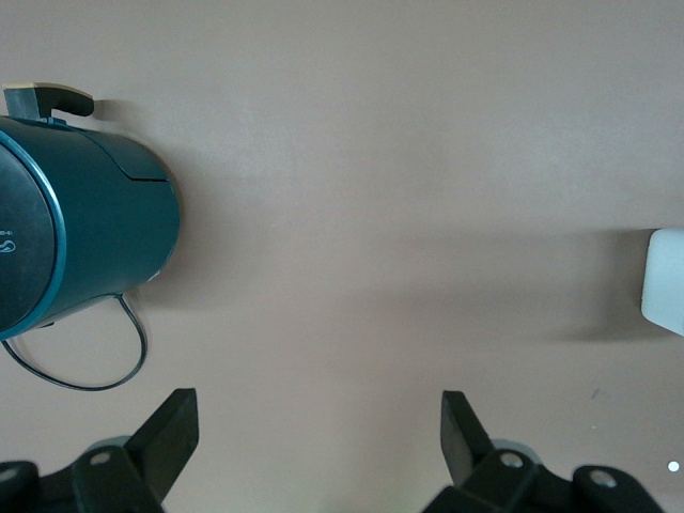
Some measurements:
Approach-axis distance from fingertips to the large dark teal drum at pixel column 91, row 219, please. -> That'd be 10 in.
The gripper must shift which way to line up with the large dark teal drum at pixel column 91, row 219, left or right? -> Left, no doubt.
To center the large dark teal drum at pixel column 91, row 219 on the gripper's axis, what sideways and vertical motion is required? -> Move 9 in to the left and 3 in up.
